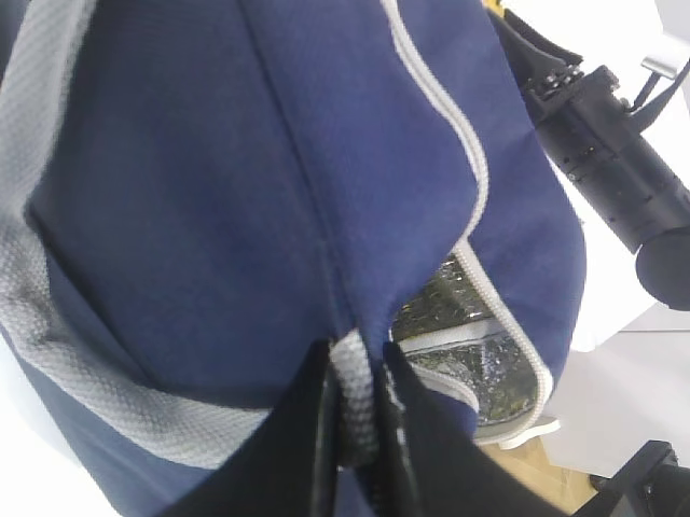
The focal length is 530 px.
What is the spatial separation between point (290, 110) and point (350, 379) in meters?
0.053

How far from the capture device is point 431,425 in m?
0.082

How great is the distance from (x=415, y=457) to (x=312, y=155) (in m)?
0.058

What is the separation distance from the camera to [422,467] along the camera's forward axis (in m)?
0.071

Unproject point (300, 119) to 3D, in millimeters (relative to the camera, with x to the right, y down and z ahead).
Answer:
(-9, -24, 105)

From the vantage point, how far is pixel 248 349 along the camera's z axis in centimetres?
12.7

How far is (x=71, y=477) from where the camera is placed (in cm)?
24.1

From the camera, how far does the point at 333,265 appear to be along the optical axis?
10.5 centimetres

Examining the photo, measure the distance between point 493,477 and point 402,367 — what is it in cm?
3.5

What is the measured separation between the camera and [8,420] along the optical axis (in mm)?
227

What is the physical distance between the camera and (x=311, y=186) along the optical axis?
0.344 ft

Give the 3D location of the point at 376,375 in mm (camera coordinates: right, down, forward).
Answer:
(6, 25, 99)

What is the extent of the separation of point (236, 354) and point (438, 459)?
2.68 inches

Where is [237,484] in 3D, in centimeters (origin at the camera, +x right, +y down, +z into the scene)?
(-1.3, 3.1, 6.7)

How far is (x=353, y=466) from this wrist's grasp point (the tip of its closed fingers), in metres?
0.021

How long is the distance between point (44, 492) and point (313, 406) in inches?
8.01

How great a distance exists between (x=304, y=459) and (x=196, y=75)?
80mm

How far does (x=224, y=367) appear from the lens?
0.131 m

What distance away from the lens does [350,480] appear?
0.101m
